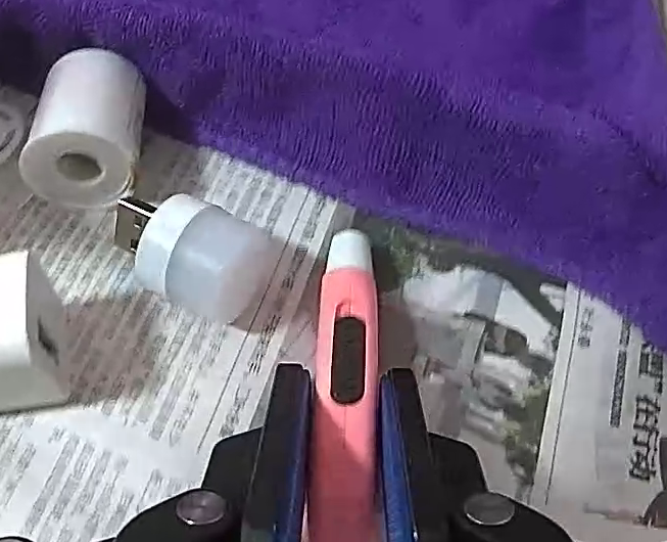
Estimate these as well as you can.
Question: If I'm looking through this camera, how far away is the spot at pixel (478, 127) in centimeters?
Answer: Approximately 12.9 centimetres.

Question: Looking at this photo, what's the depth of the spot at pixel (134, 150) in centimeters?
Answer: Approximately 14.0 centimetres.

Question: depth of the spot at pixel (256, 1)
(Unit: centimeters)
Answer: Approximately 19.6 centimetres.

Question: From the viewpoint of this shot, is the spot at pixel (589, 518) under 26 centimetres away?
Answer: Yes.

